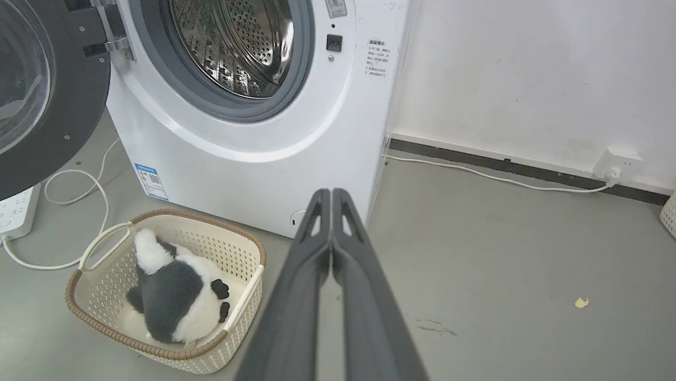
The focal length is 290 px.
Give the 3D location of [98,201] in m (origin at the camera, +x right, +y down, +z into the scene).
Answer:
(-0.683, 0.033, 0.793)

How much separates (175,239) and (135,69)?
0.356 meters

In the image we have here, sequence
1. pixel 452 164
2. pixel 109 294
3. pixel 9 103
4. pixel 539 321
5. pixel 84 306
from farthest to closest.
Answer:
pixel 452 164
pixel 539 321
pixel 109 294
pixel 84 306
pixel 9 103

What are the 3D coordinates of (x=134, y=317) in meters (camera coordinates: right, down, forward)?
(-0.398, 0.249, 0.555)

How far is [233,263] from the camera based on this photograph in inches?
24.25

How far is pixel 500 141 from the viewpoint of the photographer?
96.7cm

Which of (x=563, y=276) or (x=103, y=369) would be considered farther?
(x=563, y=276)

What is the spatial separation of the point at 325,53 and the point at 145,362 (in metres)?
0.616

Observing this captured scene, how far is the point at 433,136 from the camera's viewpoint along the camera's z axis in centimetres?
102.2

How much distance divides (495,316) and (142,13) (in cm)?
89.5

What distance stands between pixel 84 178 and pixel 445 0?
3.876 ft

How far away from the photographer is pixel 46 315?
21.60 inches

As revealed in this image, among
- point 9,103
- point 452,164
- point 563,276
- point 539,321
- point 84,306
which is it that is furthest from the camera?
point 452,164

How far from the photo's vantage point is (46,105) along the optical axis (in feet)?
1.401

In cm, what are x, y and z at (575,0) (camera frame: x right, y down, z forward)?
(57.6, -46.0, 69.2)

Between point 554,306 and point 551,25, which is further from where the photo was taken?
point 551,25

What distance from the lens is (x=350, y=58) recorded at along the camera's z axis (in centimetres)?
42.0

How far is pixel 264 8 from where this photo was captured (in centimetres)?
73.1

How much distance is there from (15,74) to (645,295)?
1308 millimetres

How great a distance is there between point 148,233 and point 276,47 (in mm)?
571

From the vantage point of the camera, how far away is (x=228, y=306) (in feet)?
1.791

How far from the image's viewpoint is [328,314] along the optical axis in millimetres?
597

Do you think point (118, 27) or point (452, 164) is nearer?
point (118, 27)
